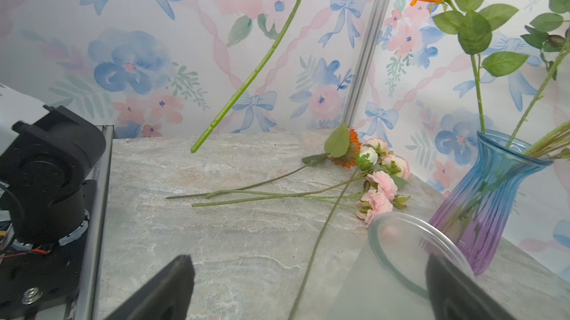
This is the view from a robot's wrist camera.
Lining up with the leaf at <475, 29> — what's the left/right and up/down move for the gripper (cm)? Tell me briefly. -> 24.1 centimetres right and 4.6 centimetres up, then it's aligned.
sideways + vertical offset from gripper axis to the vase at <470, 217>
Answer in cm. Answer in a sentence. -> The alignment correction needed for the vase at <470, 217> in the gripper frame is 26.9 centimetres right and 22.2 centimetres down.
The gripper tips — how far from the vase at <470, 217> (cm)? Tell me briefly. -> roughly 42.3 centimetres
